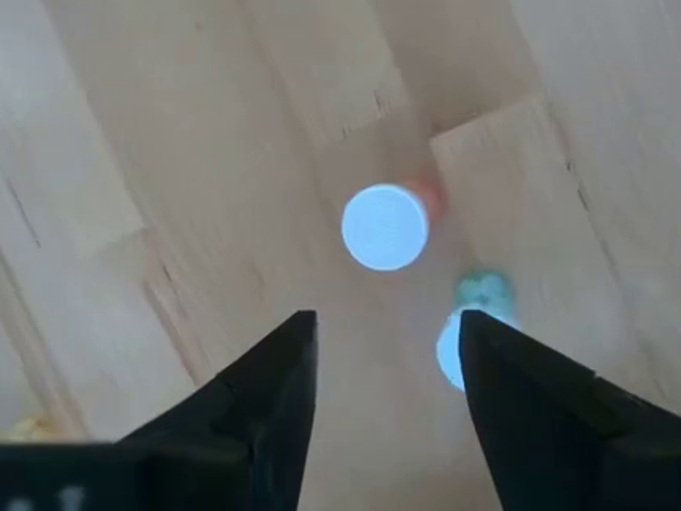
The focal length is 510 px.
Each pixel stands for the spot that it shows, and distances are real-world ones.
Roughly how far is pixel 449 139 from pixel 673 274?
0.098 m

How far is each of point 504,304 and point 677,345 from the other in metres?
0.066

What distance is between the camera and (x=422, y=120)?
0.662ft

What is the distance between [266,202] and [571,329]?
0.139 meters

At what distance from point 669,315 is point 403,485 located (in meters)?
0.137

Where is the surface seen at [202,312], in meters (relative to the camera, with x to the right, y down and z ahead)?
(-0.068, 0.028, 0.252)

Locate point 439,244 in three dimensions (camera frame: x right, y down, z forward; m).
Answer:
(0.041, -0.005, 0.210)

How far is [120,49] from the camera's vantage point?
23.6cm

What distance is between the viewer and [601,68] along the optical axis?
17.9 cm

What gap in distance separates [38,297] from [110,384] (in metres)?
0.063

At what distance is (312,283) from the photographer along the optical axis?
0.231 meters

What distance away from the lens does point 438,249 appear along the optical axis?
0.691ft

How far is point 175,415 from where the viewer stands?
0.063 meters

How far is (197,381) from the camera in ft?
0.861

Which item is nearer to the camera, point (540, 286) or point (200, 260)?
point (540, 286)

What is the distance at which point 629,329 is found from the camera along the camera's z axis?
195 mm

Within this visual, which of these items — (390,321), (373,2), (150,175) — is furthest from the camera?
(150,175)

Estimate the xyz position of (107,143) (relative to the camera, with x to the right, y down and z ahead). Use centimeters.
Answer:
(-11.3, -5.4, 24.9)

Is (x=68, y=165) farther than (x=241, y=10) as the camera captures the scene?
Yes

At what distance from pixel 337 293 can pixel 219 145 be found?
8.5 cm

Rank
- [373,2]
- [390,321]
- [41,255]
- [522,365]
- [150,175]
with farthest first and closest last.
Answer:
[41,255], [150,175], [390,321], [373,2], [522,365]

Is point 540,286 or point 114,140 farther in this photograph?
point 114,140

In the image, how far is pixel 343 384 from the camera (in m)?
0.237
